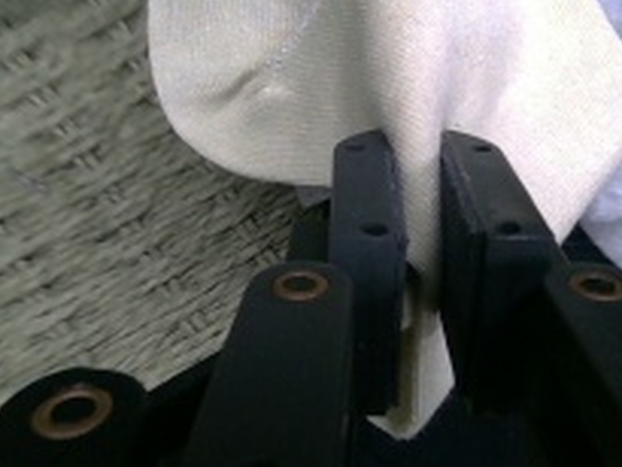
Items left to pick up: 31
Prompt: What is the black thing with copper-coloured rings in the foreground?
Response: A robotic gripper

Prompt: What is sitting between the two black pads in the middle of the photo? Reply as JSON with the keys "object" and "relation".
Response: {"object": "cream fabric", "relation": "between the two black pads"}

Prompt: depth from camera for pixel column 326, row 113
(in metres)
Response: 0.117 m

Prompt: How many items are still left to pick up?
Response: There are 31 items left to pick up.

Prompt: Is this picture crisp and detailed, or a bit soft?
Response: A bit soft

Prompt: For this image, determine the depth of pixel column 271, row 374. (in metres)
Response: 0.063 m

Prompt: What's the depth to the spot at column 377, row 19, in metres?
Response: 0.101 m

Prompt: distance from the spot at column 377, row 19 to pixel column 620, row 213, in metres?
Response: 0.094 m

